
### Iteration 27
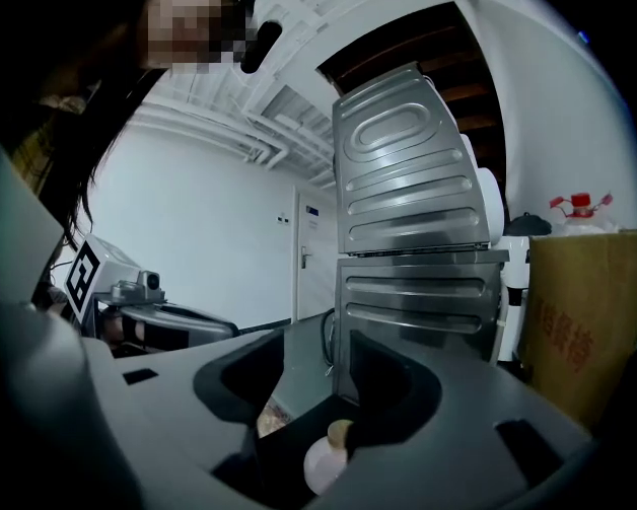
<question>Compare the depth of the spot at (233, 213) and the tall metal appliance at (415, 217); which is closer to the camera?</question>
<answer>the tall metal appliance at (415, 217)</answer>

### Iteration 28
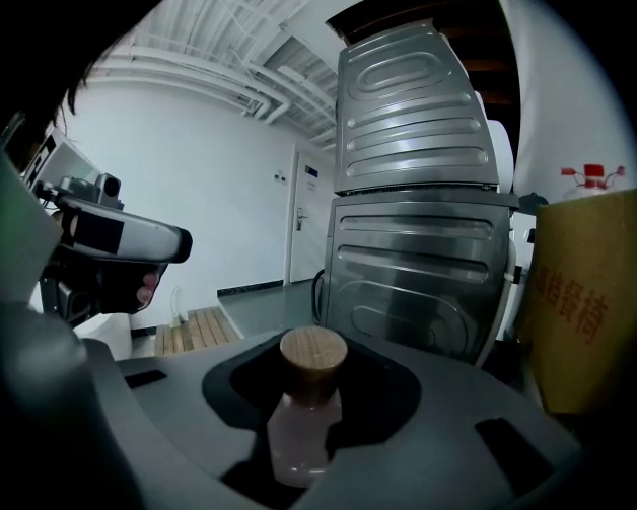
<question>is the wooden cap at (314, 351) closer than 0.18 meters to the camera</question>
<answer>Yes.</answer>
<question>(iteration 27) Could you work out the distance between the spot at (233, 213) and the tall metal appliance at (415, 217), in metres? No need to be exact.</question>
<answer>Approximately 1.8 meters.</answer>
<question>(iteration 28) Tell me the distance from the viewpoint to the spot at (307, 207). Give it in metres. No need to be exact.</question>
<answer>It's 2.3 meters away.</answer>
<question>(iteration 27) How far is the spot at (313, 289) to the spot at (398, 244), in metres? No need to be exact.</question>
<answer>I get 2.1 meters.</answer>
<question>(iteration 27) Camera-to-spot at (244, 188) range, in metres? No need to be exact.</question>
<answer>It's roughly 1.7 meters from the lens.</answer>
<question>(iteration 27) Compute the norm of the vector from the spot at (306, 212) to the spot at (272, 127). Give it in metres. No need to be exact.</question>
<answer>approx 1.3 meters</answer>
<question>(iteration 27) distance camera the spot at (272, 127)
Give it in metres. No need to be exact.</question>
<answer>Close to 1.3 meters.</answer>
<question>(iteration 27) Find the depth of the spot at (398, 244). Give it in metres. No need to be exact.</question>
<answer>About 0.4 meters.</answer>
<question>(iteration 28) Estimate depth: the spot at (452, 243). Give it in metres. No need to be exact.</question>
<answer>The camera is 0.3 meters from the spot at (452, 243).</answer>
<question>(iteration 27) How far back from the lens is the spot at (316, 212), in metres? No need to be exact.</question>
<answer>Roughly 2.5 meters from the viewpoint.</answer>
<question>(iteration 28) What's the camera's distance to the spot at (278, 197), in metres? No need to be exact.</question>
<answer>About 1.9 meters.</answer>
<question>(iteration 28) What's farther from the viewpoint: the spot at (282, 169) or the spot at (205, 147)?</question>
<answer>The spot at (282, 169) is the farther one.</answer>
